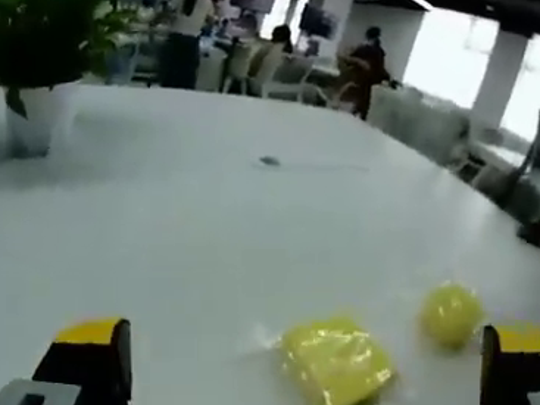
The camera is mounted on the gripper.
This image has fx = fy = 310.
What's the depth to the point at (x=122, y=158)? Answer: The point at (x=122, y=158) sits about 50.7 centimeters away.
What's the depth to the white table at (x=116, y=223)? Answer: The white table at (x=116, y=223) sits about 36.5 centimeters away.
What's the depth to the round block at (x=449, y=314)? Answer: The round block at (x=449, y=314) sits about 29.3 centimeters away.
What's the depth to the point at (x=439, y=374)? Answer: The point at (x=439, y=374) sits about 26.1 centimeters away.
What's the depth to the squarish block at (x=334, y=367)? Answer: The squarish block at (x=334, y=367) sits about 22.1 centimeters away.
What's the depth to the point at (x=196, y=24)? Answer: The point at (x=196, y=24) sits about 238.2 centimeters away.
